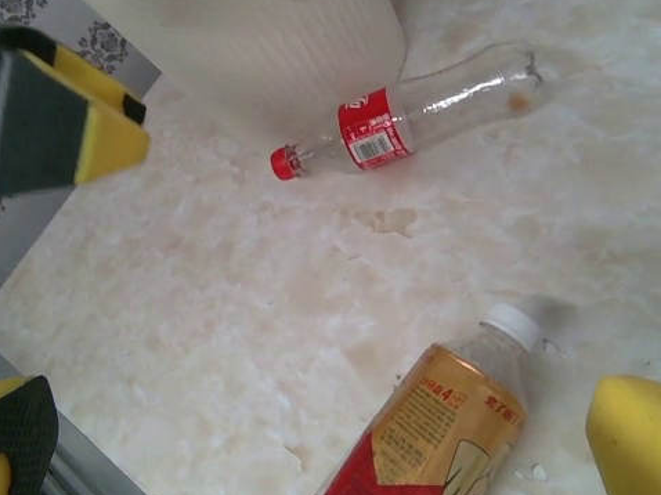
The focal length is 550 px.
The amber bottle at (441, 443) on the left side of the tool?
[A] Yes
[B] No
B
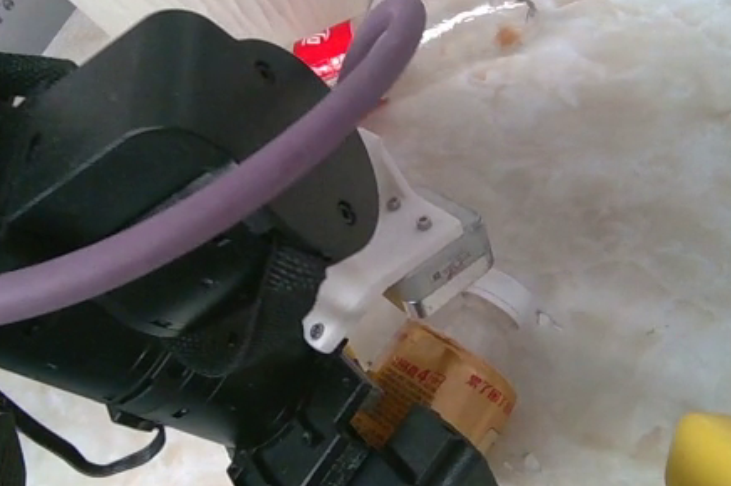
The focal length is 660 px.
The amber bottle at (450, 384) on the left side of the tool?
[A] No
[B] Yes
A
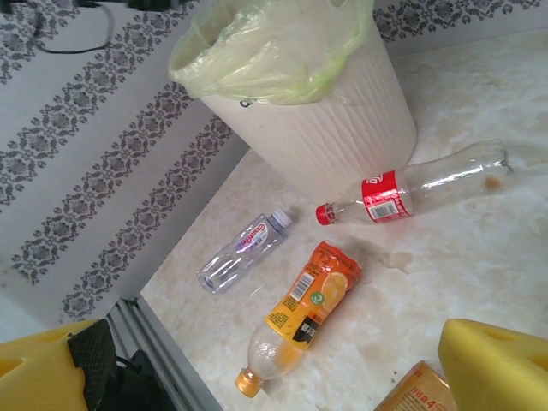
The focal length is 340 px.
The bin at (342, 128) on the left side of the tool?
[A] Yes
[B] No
B
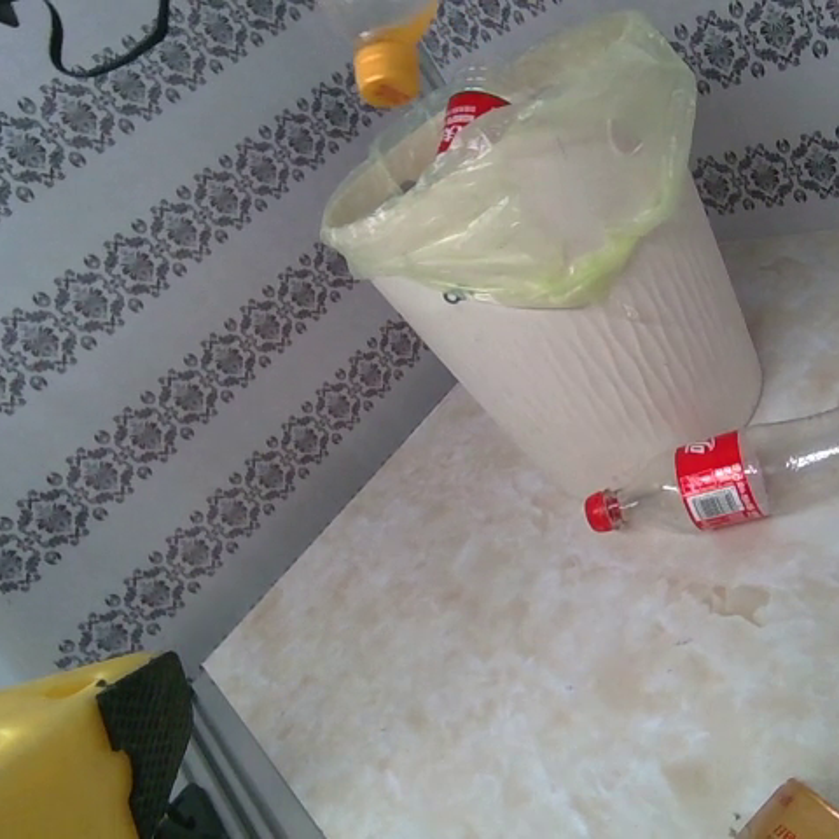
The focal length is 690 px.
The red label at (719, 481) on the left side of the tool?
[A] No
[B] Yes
A
